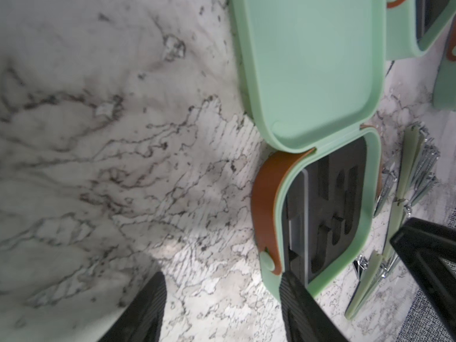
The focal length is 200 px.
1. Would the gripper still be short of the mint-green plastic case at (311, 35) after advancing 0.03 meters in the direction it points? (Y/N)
Y
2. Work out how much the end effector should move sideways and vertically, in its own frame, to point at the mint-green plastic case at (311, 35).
4.4 centimeters right and 9.9 centimeters up
